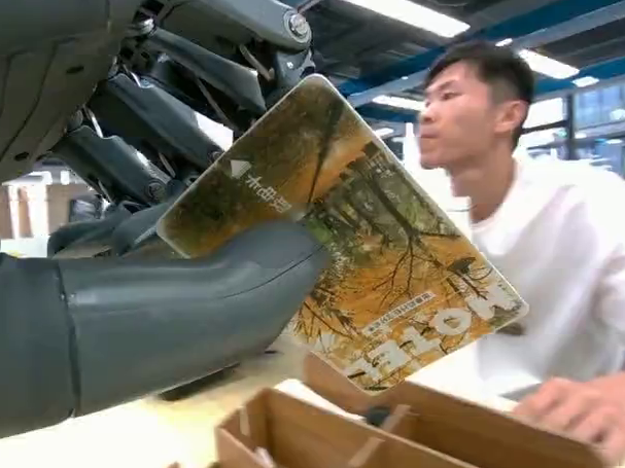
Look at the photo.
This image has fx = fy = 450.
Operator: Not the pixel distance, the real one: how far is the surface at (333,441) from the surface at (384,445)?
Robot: around 4.1 cm
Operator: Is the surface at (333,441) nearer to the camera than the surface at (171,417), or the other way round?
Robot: the surface at (333,441)
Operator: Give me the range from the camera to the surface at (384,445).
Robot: around 23.1 cm
